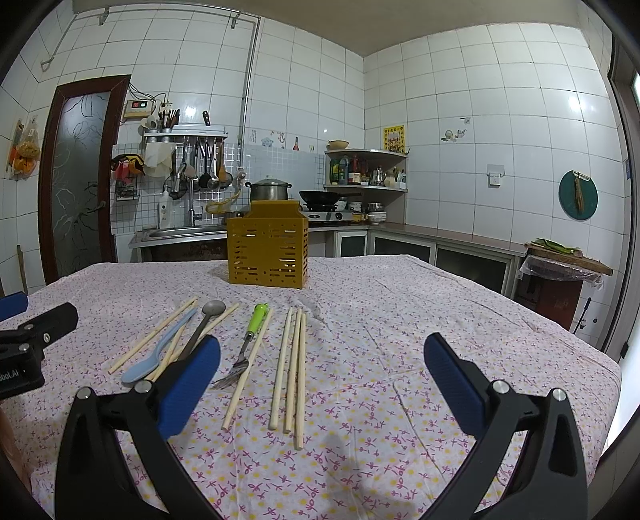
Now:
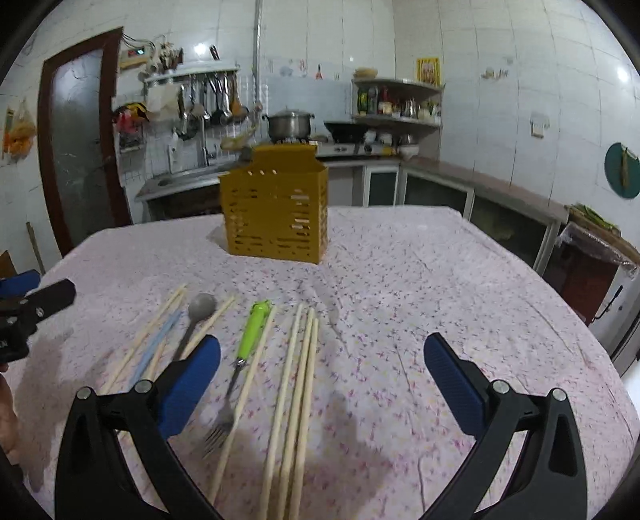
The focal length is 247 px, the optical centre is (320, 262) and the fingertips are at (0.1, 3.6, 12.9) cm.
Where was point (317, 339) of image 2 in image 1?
[305, 324]
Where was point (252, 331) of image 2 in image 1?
[257, 319]
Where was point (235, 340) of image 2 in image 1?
[243, 326]
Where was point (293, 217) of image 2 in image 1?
[283, 251]
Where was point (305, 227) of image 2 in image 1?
[291, 260]
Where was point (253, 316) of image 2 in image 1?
[256, 311]
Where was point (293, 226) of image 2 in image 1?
[282, 259]
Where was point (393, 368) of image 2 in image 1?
[364, 337]
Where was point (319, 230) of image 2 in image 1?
[302, 263]
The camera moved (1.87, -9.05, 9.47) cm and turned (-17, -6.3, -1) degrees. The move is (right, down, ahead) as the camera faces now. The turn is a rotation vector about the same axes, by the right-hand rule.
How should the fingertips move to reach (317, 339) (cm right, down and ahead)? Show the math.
Match in image 1: (305, 324)
Lens distortion: small
Without the rotation = (305, 324) rotated by (17, 6.3, 1) degrees = (332, 249)
Disparity in y = 249 - 339 = -90 px
Pixels from centre = 249 - 262 = -13 px
Depth = (focal length × move down - pixels from centre × move ahead) / disparity = (247 × (-9.05) - (-13) × 9.47) / (-90) = (-2235.35 - (-123.11)) / (-90) = -2112.24 / (-90) = 23.5 cm
Right of the camera ≈ -0.3 cm
Down from the camera ≈ 7.6 cm
Offset = (right, down, depth) - fingertips = (-0.3, 7.6, 23.5) - (0.1, 3.6, 12.9) = (-0.4, 4.0, 10.6) cm
Between the fingers? no
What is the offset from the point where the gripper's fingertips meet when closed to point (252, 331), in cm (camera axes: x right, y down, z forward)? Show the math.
Match in image 1: (257, 319)
Lens distortion: small
Without the rotation = (257, 319) rotated by (17, 6.3, 1) degrees = (286, 243)
Disparity in y = 243 - 331 = -88 px
Pixels from centre = 243 - 262 = -19 px
Depth = (focal length × move down - pixels from centre × move ahead) / disparity = (247 × (-9.05) - (-19) × 9.47) / (-88) = (-2235.35 - (-179.93)) / (-88) = -2055.42 / (-88) = 23.4 cm
Right of the camera ≈ -6.8 cm
Down from the camera ≈ 6.9 cm
Offset = (right, down, depth) - fingertips = (-6.8, 6.9, 23.4) - (0.1, 3.6, 12.9) = (-6.9, 3.3, 10.5) cm
Between the fingers? no
